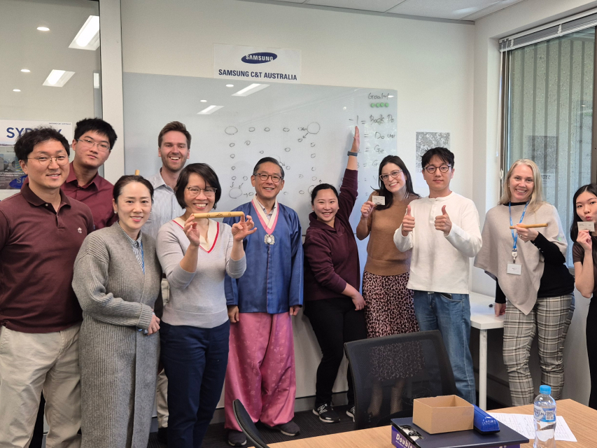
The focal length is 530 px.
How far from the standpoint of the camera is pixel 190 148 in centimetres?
364

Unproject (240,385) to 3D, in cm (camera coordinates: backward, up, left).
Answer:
(-351, -106, 38)

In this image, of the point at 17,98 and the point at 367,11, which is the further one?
the point at 367,11

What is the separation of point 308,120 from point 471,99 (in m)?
1.45

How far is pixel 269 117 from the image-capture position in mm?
3849

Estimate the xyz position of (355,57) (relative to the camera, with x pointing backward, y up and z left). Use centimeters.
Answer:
(-406, 127, -44)

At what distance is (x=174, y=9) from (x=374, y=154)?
5.77ft

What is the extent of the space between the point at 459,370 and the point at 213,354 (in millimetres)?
1513

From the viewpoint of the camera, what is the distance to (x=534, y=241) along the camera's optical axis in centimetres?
308

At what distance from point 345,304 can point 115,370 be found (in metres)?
1.72

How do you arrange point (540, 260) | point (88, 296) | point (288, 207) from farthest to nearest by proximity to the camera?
point (288, 207)
point (540, 260)
point (88, 296)

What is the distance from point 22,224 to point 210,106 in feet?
5.66

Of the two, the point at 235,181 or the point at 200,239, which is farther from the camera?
the point at 235,181

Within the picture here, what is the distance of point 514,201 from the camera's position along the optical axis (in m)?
3.32

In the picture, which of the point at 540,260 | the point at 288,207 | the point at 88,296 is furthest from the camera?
the point at 288,207

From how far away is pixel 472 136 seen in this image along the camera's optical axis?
14.4 feet

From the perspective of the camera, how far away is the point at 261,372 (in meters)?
3.57

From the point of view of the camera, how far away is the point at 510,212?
3.32 meters

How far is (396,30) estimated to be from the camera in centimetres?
416

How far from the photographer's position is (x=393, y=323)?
3.52 meters

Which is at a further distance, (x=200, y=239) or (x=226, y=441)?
(x=226, y=441)

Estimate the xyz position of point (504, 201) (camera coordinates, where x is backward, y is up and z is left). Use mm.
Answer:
(-3365, 146, -1320)

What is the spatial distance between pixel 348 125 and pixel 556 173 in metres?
1.54
